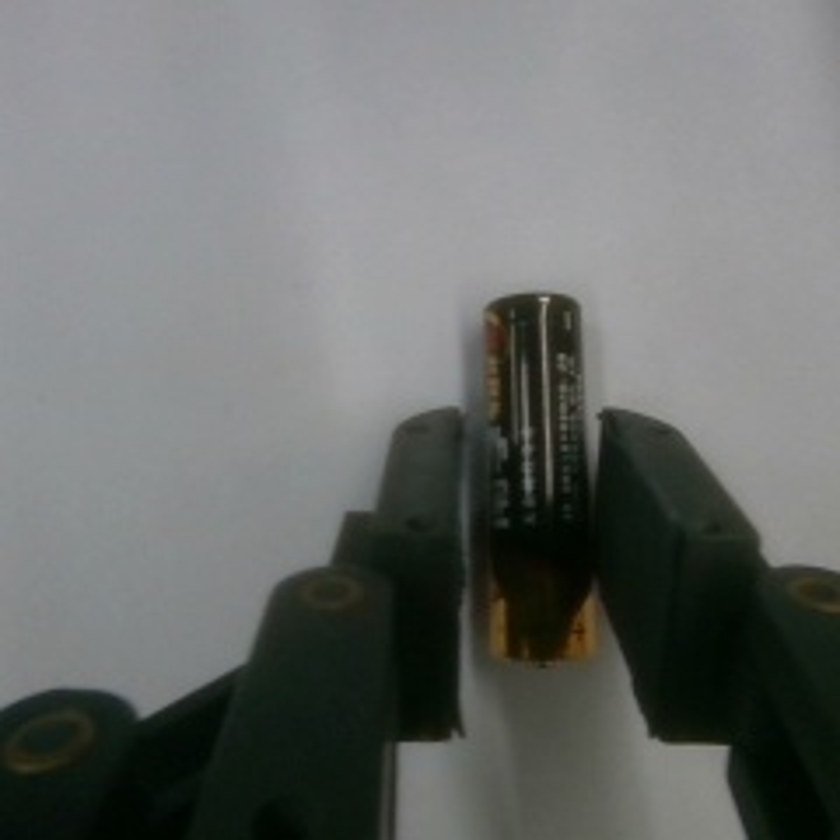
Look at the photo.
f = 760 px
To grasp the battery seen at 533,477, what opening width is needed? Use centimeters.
1.3 centimeters
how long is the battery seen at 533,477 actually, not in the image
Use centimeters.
4.8 centimeters
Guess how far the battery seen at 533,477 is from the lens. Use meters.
0.096 meters
